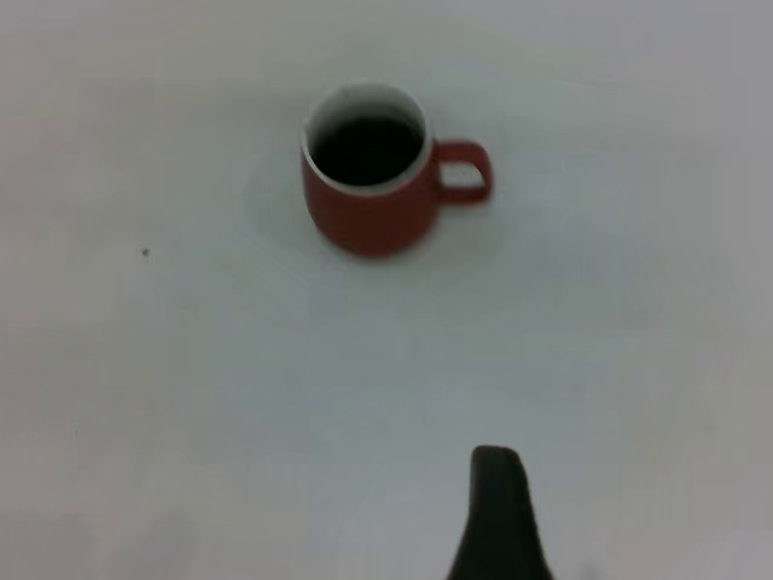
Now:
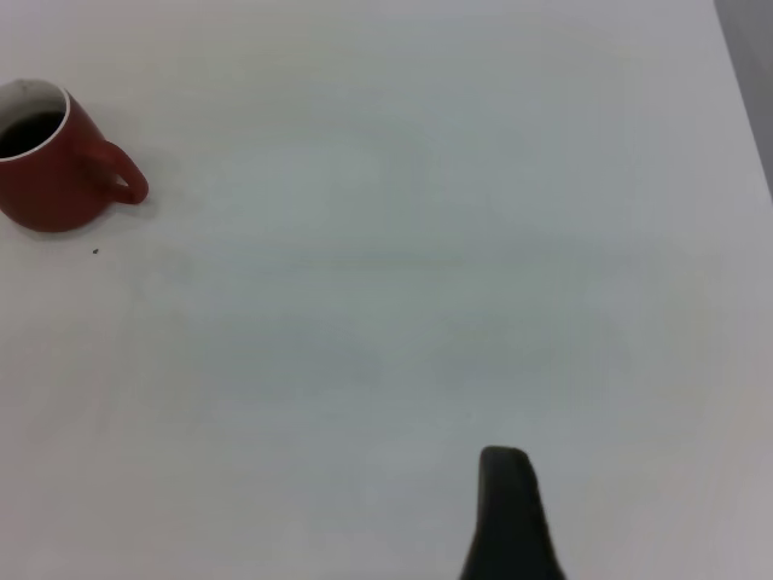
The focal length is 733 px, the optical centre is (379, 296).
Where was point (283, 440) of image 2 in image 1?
[328, 508]
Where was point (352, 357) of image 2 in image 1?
[413, 420]
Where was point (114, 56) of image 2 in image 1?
[187, 19]
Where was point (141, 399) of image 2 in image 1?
[183, 437]
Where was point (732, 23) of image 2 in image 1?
out of view
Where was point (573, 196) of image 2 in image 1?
[689, 256]
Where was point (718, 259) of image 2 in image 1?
out of view
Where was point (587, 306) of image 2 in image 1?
[688, 396]
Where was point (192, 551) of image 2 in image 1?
out of view
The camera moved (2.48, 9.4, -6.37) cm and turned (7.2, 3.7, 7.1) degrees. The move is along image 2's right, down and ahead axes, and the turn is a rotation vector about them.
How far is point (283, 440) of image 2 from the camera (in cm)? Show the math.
Same point in image 1: (328, 508)
Lens distortion: small
Without the rotation = (328, 508) rotated by (-7.2, -3.7, -7.1) degrees = (311, 622)
Shift in y = 622 − 440 = 182 px
Pixels from centre = 622 − 296 = 326 px
Depth = (focal length × move down − pixels from centre × move ahead) / shift = (733 × 9.4 − 326 × (-6.37)) / 182 = (6890.2 − (-2076.62)) / 182 = 8966.82 / 182 = 49.3 cm
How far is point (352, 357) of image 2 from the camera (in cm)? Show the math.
Same point in image 1: (413, 420)
Lens distortion: small
Without the rotation = (413, 420) rotated by (-7.2, -3.7, -7.1) degrees = (387, 514)
Shift in y = 514 − 357 = 157 px
Pixels from centre = 514 − 296 = 218 px
Depth = (focal length × move down − pixels from centre × move ahead) / shift = (733 × 9.4 − 218 × (-6.37)) / 157 = (6890.2 − (-1388.66)) / 157 = 8278.86 / 157 = 52.7 cm
